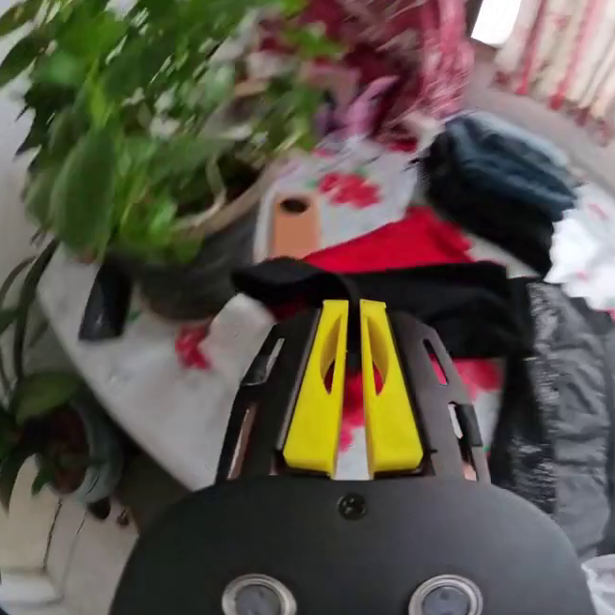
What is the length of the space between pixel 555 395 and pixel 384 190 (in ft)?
1.736

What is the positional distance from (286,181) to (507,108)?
150.7 cm

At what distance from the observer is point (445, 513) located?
1.58 inches

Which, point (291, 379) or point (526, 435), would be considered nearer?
point (291, 379)

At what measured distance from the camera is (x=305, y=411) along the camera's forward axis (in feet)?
0.243

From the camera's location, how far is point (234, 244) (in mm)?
283

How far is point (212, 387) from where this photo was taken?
31.6cm

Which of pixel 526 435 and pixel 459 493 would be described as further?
pixel 526 435

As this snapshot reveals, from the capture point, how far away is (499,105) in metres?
0.963

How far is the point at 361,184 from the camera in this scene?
1.791 ft

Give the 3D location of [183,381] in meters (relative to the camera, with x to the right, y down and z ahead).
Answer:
(-0.163, 0.094, 0.322)

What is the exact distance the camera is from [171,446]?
27.7 centimetres

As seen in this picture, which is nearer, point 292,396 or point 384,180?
point 292,396

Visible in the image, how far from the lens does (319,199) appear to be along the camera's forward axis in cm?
51.4

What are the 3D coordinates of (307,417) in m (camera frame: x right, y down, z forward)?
(-0.001, 0.031, 0.072)

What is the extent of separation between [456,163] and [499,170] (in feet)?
0.297

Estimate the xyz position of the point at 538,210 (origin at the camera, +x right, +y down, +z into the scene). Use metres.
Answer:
(0.489, -0.215, 0.397)

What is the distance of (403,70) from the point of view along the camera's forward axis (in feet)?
1.684

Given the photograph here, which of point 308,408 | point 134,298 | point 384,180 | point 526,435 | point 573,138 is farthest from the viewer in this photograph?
point 573,138

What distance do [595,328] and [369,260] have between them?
537mm

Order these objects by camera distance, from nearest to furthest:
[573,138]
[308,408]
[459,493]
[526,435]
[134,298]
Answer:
[459,493]
[308,408]
[526,435]
[134,298]
[573,138]

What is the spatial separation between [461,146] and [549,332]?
0.407m

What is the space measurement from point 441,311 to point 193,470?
376 mm
